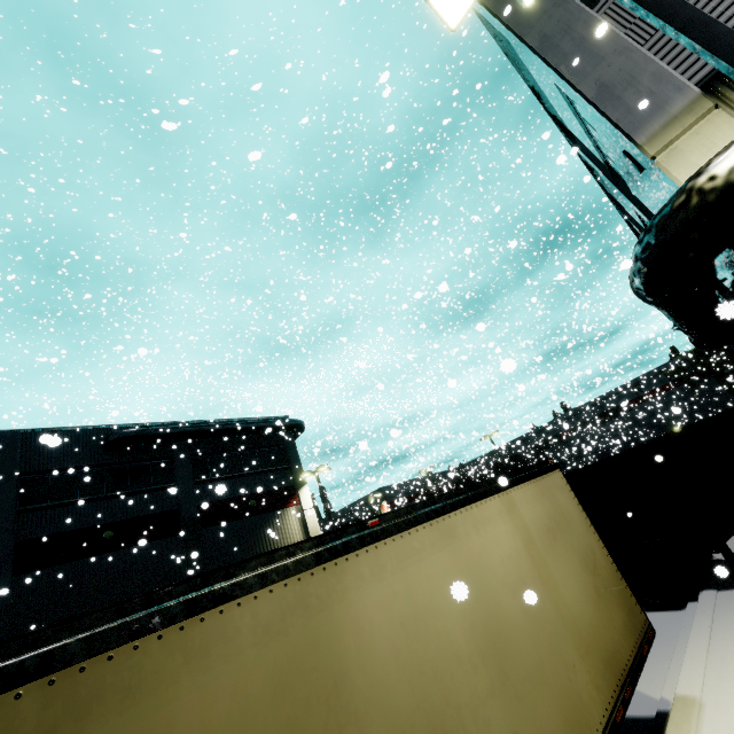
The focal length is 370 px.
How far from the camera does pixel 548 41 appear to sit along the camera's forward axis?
7516 millimetres

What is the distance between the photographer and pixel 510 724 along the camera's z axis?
3248 millimetres

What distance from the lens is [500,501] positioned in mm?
5016

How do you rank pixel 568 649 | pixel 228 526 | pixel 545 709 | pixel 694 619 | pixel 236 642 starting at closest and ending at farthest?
1. pixel 236 642
2. pixel 545 709
3. pixel 568 649
4. pixel 694 619
5. pixel 228 526

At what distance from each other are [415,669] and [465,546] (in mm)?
1403

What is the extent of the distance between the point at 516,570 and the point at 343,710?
2.75 meters

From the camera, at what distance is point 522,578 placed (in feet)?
14.5

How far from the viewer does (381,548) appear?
3.42 m

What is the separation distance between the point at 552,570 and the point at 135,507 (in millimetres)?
22435

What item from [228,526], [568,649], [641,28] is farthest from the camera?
[228,526]

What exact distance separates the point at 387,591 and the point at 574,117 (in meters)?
14.2

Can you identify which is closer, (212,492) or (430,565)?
(430,565)

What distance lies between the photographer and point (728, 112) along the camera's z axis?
5.55 meters

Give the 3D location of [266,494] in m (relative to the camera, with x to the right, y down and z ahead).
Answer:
(-6.98, 8.89, 25.52)

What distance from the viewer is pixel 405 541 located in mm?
3635

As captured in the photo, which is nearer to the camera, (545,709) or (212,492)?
(545,709)

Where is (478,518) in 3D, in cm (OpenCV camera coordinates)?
(138, 187, 453)

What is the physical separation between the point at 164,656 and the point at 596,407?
65.4 meters

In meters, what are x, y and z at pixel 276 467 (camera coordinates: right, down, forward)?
(-6.66, 7.43, 27.16)

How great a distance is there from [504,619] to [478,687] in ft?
2.59

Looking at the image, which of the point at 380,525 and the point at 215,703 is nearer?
the point at 215,703

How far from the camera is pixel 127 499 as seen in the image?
20.4 m

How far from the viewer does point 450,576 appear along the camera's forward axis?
3.75m
